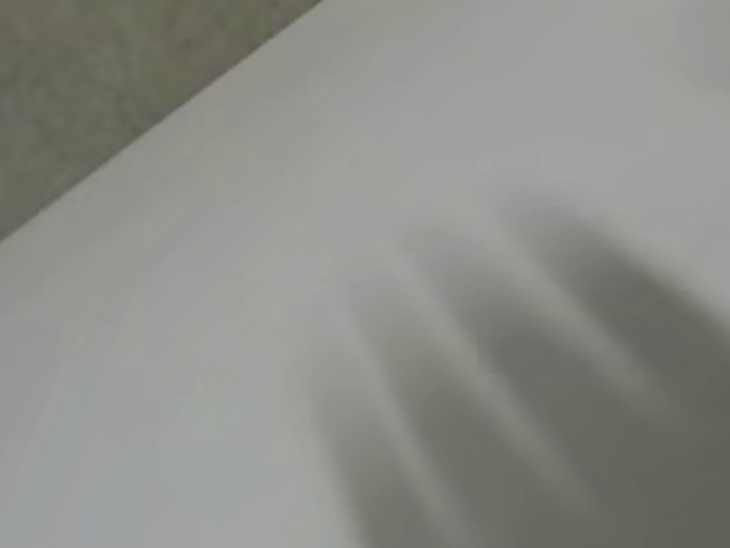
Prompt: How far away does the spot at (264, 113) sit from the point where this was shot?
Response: 0.556 meters

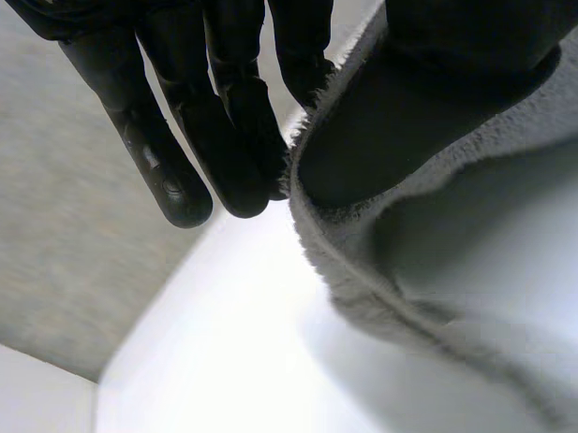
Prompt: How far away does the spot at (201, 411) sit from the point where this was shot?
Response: 0.372 meters

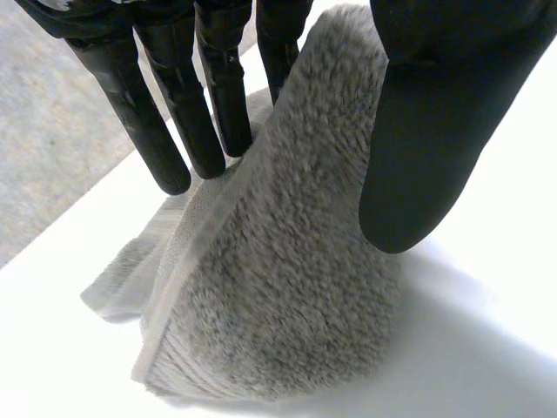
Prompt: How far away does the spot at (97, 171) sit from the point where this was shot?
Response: 0.636 meters

